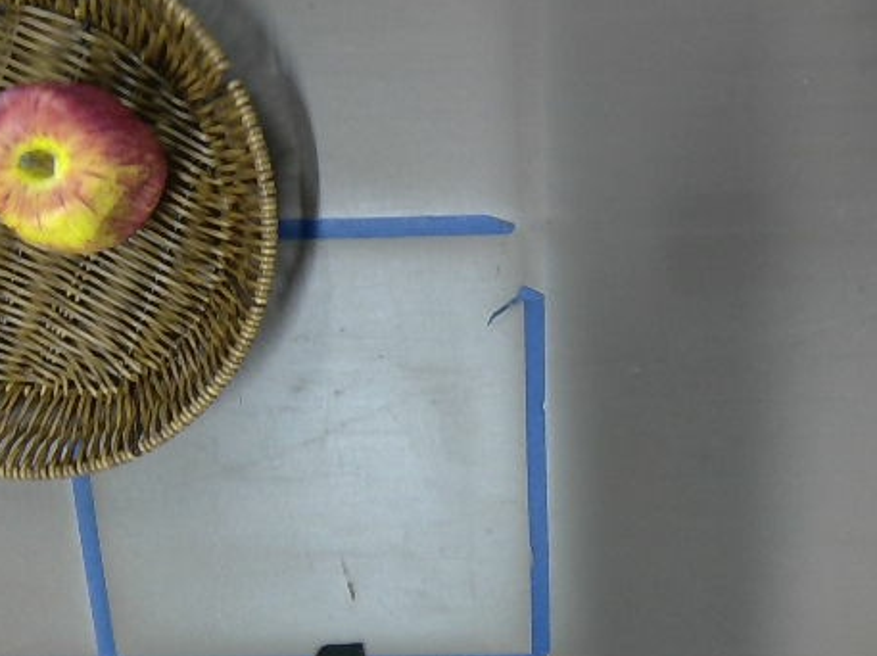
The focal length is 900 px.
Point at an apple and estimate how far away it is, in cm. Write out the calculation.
Location: (64, 162)
Opposite edges: (9, 228), (119, 102)
Apparent size = √((119 - 9)² + (228 - 102)²) = 167 px
Actual size ≈ 7.2 cm
Depth = focal length · actual size / apparent size = 900 · 7.2 / 167 = 38.8 cm
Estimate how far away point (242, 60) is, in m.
0.414
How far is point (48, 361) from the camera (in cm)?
44.9
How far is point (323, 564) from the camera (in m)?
0.489
